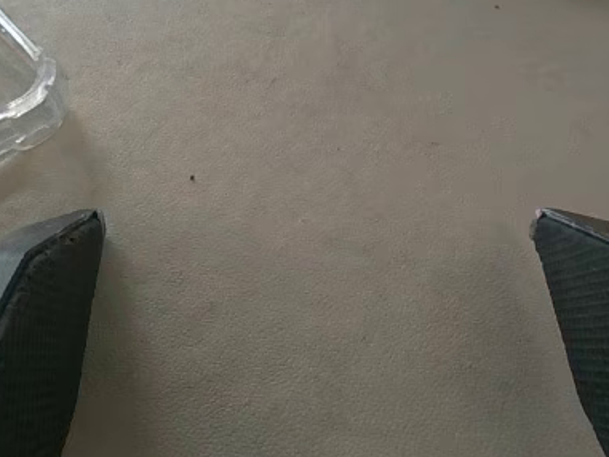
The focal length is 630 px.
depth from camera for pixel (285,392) ~93 millimetres.
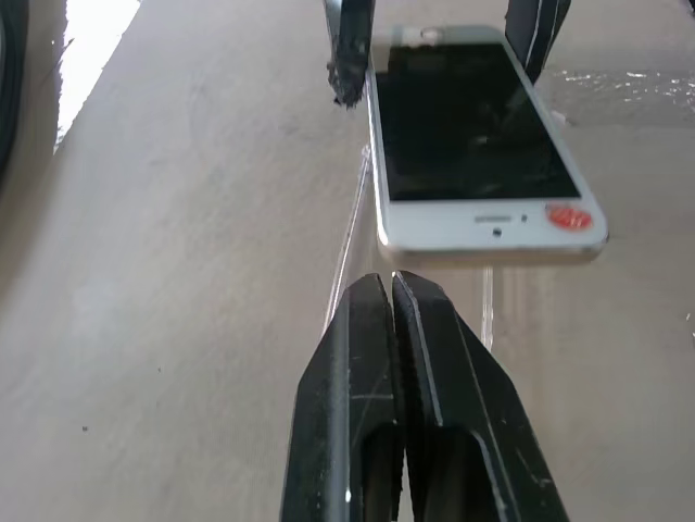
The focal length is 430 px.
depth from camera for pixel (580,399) ~140 millimetres.
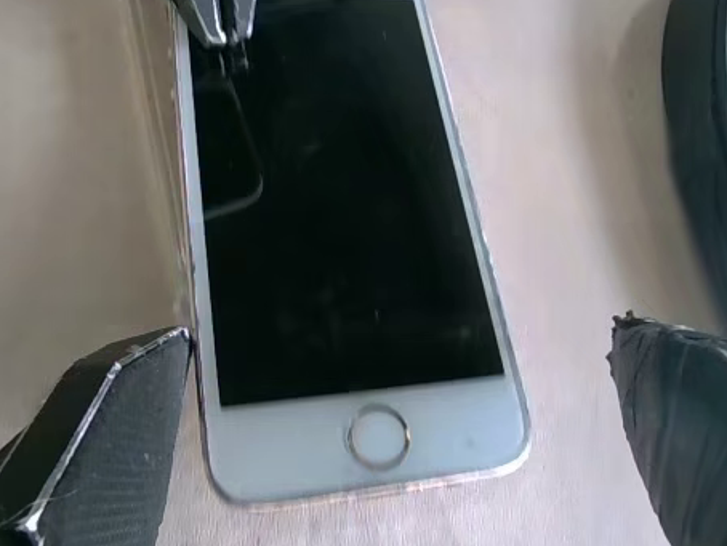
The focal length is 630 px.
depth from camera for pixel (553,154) ~165 millimetres.
